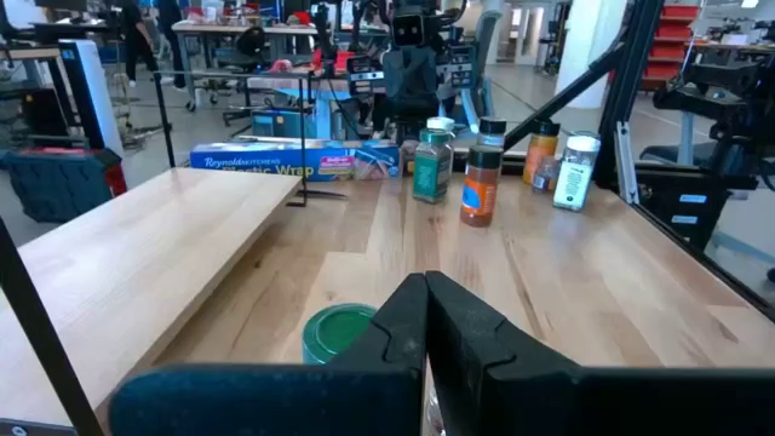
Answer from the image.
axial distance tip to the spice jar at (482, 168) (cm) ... 40.2
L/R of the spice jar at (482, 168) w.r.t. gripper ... right
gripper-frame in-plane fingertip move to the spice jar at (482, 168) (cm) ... 10.7 to the right, 5.4 down
